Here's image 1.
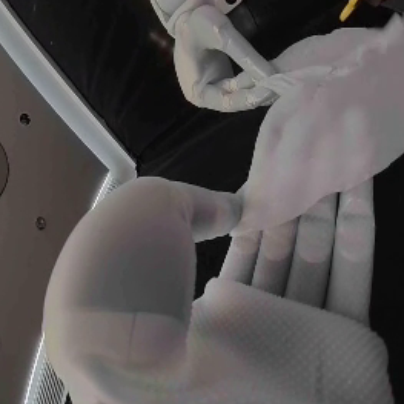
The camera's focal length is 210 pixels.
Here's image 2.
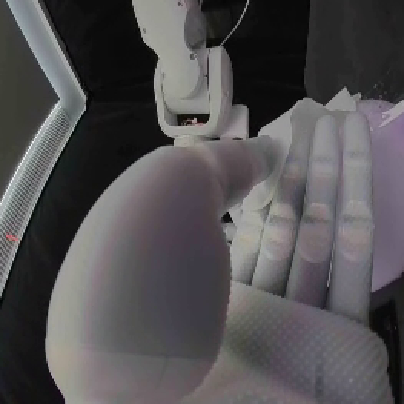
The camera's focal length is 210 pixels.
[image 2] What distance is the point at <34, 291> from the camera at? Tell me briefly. I'd estimate 87.6 centimeters.
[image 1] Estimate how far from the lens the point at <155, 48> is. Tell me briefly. That's 102.1 centimeters.
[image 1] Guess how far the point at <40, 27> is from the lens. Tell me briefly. The camera is 95.7 centimeters from the point at <40, 27>.
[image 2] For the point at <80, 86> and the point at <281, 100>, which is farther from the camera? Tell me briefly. The more distant is the point at <80, 86>.
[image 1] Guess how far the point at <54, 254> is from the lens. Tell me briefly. The point at <54, 254> sits about 97.2 centimeters away.
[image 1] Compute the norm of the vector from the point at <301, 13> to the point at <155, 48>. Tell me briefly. ~80.2 centimeters
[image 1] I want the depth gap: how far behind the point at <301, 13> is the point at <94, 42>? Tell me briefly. 20.2 centimeters behind.
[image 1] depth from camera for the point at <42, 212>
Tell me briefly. It's roughly 95.7 centimeters from the lens.
